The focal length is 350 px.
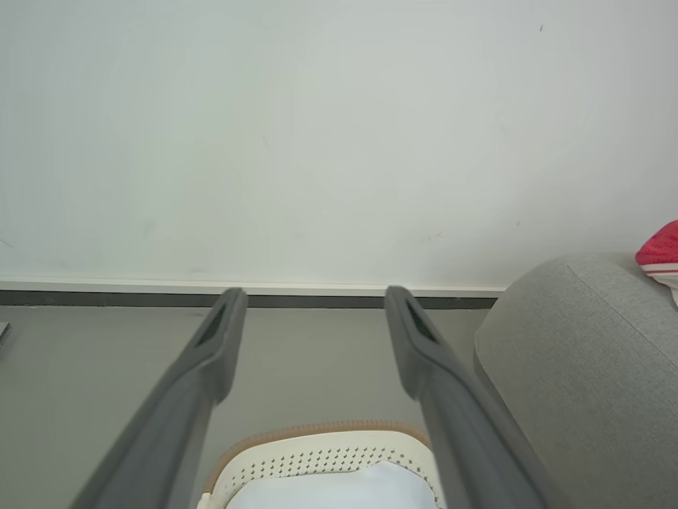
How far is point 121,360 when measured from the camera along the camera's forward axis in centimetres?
59.7

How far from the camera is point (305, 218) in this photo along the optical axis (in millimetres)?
676

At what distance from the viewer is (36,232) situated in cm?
57.0

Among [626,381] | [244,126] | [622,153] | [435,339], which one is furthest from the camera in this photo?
[622,153]

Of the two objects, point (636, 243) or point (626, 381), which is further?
point (636, 243)

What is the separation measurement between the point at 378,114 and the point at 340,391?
1.641 feet

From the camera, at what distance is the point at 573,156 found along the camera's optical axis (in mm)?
724

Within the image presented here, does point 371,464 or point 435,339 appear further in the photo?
point 371,464

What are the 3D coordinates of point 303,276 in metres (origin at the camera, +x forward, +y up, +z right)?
(0.761, -0.048, -0.079)

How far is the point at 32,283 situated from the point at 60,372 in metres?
0.195

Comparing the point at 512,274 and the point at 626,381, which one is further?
the point at 512,274

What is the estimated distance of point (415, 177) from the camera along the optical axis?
678 millimetres

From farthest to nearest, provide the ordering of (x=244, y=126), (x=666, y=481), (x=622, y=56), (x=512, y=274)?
(x=512, y=274) > (x=622, y=56) > (x=244, y=126) > (x=666, y=481)

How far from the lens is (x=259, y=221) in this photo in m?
0.660

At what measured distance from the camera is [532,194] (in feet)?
2.484

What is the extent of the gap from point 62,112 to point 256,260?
40.1cm

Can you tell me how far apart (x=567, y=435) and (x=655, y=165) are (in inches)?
25.51

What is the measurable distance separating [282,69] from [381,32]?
0.155 meters

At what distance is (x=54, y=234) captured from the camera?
1.905ft

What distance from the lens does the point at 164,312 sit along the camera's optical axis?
706 mm

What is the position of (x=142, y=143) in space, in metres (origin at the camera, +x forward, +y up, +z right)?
(0.534, 0.179, -0.314)

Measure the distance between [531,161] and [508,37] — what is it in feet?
0.784

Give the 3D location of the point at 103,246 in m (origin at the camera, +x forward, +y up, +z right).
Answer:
(0.615, 0.016, -0.444)
